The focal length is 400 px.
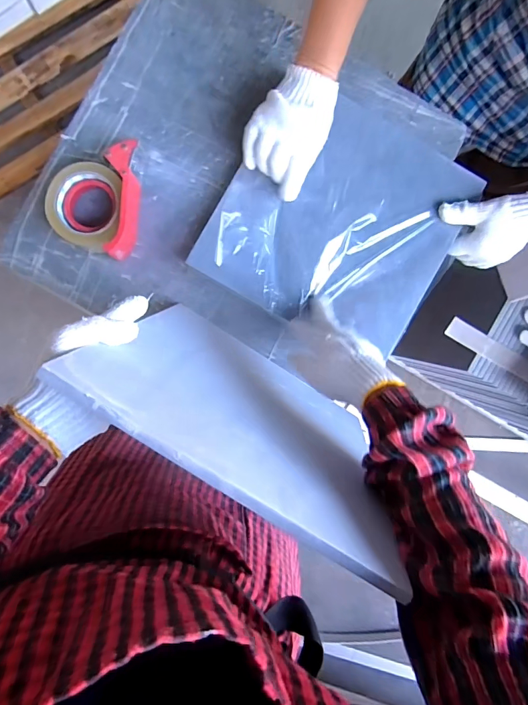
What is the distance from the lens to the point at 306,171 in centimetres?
51.1

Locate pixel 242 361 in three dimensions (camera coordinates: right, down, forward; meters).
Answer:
(-0.027, 0.011, 0.490)

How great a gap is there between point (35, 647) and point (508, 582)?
0.930 feet

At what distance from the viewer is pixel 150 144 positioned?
55.0 cm

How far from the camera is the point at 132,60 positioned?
1.786 ft

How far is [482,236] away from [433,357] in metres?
0.333

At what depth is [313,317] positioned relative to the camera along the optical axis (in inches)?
20.17

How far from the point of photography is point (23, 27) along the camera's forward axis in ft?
3.334

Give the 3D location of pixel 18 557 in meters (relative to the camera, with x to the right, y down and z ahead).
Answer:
(-0.219, 0.182, 0.353)

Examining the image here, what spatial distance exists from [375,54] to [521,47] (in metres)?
0.771

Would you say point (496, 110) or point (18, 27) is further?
point (18, 27)

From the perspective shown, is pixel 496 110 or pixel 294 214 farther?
pixel 496 110

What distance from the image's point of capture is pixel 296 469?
34.0cm

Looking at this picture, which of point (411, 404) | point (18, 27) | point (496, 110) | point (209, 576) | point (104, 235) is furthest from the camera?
point (18, 27)

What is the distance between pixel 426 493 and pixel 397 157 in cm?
44.7

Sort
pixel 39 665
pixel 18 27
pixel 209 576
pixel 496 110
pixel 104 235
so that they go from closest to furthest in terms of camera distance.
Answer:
pixel 39 665, pixel 209 576, pixel 104 235, pixel 496 110, pixel 18 27

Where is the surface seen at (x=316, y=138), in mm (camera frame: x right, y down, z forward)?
(66, -270, 496)

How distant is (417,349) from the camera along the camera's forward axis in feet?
2.784

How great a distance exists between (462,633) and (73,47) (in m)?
1.438

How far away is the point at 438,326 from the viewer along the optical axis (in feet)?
2.634

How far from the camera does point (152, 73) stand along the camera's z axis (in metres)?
0.546

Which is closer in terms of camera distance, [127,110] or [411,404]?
[411,404]

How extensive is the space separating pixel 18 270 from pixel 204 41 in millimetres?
414
